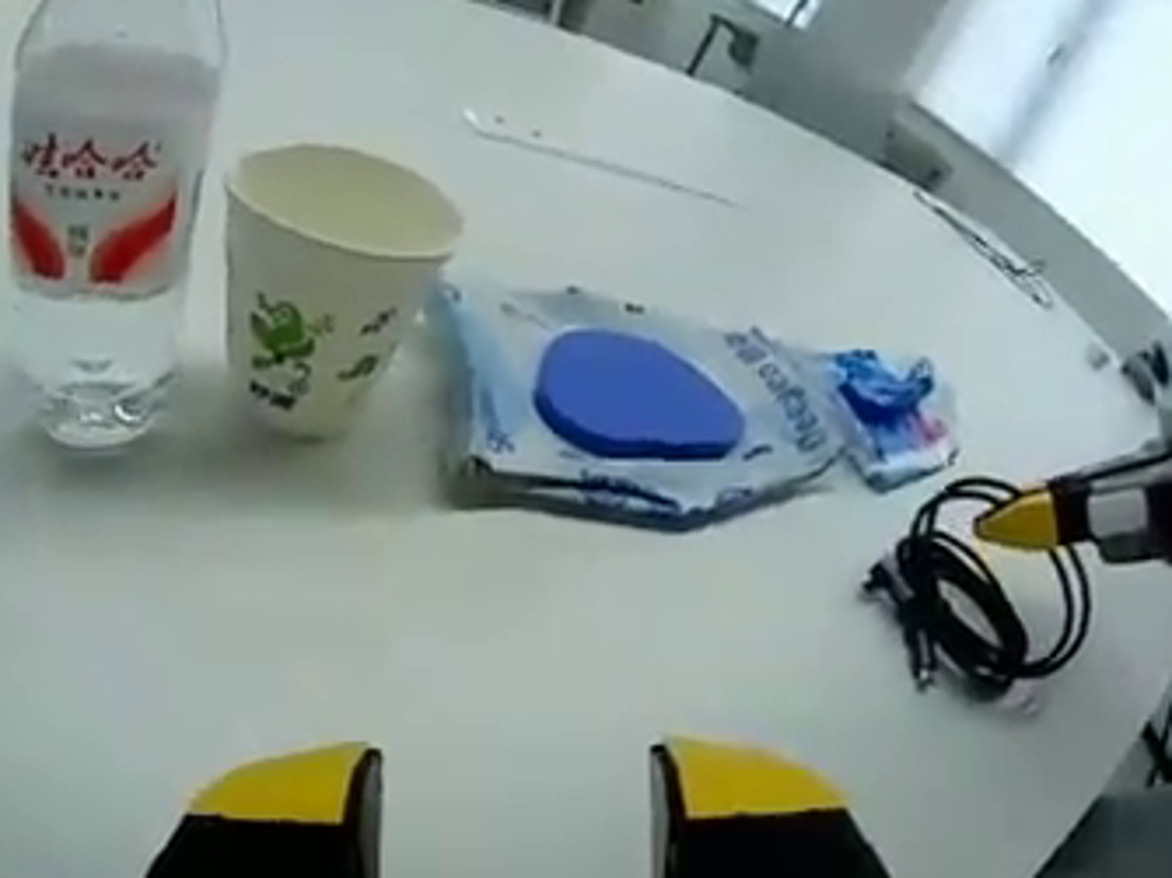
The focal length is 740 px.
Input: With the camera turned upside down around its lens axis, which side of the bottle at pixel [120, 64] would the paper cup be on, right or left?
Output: left
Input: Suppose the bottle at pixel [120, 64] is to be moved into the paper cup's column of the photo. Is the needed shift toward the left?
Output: no
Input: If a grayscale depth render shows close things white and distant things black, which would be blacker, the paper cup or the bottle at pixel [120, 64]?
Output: the paper cup
